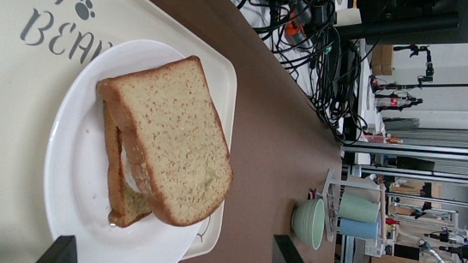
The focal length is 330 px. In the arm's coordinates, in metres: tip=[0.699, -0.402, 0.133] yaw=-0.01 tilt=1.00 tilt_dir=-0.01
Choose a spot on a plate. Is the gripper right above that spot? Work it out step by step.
Plate: at (120, 260)
Where the gripper would land: (41, 201)
Error right in the image ~ 0.080 m
Error up in the image ~ -0.083 m
Image right, in the arm's axes = (cos(yaw), sin(yaw)) = (cos(-0.01), sin(-0.01)) = (1.000, -0.010)
Image up, in the arm's axes = (-sin(yaw), cos(yaw)) = (0.010, 1.000)
Move = error right * image right + error up * image up = 0.080 * (1.000, -0.010) + (-0.083) * (0.010, 1.000) = (0.079, -0.084) m
New position = tip + move = (0.699, -0.402) + (0.079, -0.084) = (0.778, -0.486) m
Distance to move = sqrt(0.079**2 + (-0.084)**2) = 0.115 m
Lined up (within 0.02 m)? 0.115 >= 0.02, so no
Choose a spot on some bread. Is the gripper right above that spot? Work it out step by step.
Bread: at (160, 106)
Where the gripper would land: (41, 201)
Error right in the image ~ 0.097 m
Error up in the image ~ 0.060 m
Image right, in the arm's axes = (cos(yaw), sin(yaw)) = (cos(-0.01), sin(-0.01)) = (1.000, -0.010)
Image up, in the arm's axes = (-sin(yaw), cos(yaw)) = (0.010, 1.000)
Move = error right * image right + error up * image up = 0.097 * (1.000, -0.010) + 0.060 * (0.010, 1.000) = (0.098, 0.059) m
New position = tip + move = (0.699, -0.402) + (0.098, 0.059) = (0.797, -0.343) m
Distance to move = sqrt(0.098**2 + 0.059**2) = 0.114 m
Lined up (within 0.02 m)? 0.114 >= 0.02, so no
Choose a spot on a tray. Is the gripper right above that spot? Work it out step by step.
Tray: at (19, 9)
Where the gripper would land: (41, 201)
Error right in the image ~ 0.003 m
Error up in the image ~ 0.132 m
Image right, in the arm's axes = (cos(yaw), sin(yaw)) = (cos(-0.01), sin(-0.01)) = (1.000, -0.010)
Image up, in the arm's axes = (-sin(yaw), cos(yaw)) = (0.010, 1.000)
Move = error right * image right + error up * image up = 0.003 * (1.000, -0.010) + 0.132 * (0.010, 1.000) = (0.004, 0.132) m
New position = tip + move = (0.699, -0.402) + (0.004, 0.132) = (0.703, -0.270) m
Distance to move = sqrt(0.004**2 + 0.132**2) = 0.132 m
Lined up (within 0.02 m)? 0.132 >= 0.02, so no
